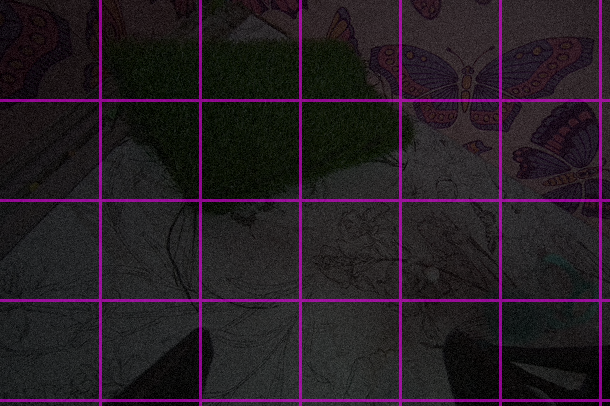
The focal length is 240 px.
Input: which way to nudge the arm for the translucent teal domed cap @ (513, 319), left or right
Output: right
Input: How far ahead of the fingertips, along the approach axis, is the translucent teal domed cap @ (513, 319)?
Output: roughly 6.1 inches
